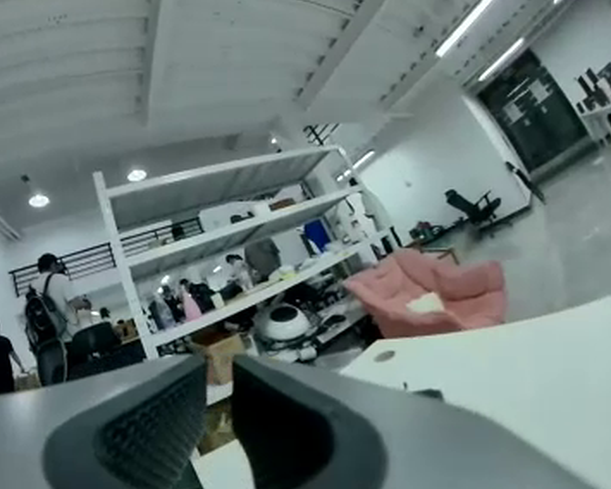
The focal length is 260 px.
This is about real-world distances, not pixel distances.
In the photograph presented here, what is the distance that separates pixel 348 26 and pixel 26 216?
24.801 ft

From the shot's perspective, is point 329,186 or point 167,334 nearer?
point 167,334

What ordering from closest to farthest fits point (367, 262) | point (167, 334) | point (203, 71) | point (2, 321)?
point (167, 334), point (203, 71), point (367, 262), point (2, 321)

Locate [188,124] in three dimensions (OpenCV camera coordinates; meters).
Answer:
(-1.018, -1.117, 2.059)

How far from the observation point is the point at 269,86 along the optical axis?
2.485 meters

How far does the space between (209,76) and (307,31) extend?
3.315 feet

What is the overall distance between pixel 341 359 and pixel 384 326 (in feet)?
1.596

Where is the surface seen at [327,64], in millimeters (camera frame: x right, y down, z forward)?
(345, -1859, 2472)

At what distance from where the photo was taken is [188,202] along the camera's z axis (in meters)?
1.745

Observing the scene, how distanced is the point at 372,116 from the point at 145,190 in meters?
3.783

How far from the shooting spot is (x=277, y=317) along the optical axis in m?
1.552

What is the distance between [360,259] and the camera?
2490 mm

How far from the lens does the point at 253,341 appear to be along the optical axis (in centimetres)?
139.4

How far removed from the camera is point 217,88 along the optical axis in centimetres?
208.5

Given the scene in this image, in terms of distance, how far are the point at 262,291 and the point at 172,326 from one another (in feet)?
1.687

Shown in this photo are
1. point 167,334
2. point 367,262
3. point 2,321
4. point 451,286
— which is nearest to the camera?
point 167,334

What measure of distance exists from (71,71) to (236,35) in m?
1.300

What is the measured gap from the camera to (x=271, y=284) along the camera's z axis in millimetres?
1527

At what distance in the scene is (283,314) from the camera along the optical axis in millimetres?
1579

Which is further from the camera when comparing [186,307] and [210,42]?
[210,42]

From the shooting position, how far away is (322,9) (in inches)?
72.57

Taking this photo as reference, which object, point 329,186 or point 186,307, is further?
point 329,186

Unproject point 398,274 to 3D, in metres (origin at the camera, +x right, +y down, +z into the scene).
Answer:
(0.600, 0.192, 1.738)
